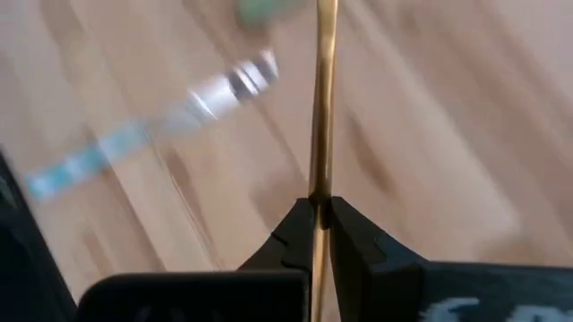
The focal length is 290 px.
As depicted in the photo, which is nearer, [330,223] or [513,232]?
[330,223]

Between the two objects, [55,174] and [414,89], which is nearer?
[414,89]

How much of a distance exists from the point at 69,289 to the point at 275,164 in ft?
0.710

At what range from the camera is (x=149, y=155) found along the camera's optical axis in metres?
0.229

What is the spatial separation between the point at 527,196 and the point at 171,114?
0.242 m

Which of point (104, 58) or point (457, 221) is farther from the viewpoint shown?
point (104, 58)

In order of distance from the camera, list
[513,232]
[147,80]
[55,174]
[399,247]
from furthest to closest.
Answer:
[55,174], [147,80], [513,232], [399,247]

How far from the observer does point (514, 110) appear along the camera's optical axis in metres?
0.166

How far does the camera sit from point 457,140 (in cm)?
17.3

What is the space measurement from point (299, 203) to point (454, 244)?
4.97 inches

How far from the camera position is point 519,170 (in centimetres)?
16.5

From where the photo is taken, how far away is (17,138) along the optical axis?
26.4 cm

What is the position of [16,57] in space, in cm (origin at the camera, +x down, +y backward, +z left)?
(-9.5, -26.5, 25.4)

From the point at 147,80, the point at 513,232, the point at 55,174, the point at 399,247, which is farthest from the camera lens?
the point at 55,174

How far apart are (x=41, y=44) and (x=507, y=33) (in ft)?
1.188

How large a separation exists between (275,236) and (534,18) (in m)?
0.195

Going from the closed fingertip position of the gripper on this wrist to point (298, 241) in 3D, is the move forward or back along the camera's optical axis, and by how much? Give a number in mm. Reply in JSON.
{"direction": "back", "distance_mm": 39}

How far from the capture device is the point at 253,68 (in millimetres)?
207

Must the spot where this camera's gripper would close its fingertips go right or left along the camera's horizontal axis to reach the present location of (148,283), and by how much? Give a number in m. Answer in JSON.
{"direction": "left", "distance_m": 0.028}

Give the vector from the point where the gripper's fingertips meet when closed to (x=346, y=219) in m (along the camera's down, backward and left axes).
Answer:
(-0.002, 0.025, -0.005)

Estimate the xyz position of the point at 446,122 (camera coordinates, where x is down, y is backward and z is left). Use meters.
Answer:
(-0.023, -0.175, -0.093)

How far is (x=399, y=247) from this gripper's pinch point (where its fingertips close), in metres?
0.044

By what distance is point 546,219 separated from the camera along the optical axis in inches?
6.37

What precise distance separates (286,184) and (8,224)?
247 mm

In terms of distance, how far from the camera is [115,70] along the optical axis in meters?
0.237

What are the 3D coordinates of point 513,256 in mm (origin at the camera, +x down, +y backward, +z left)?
(55, -166, -128)

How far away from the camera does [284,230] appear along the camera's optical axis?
3.05 inches
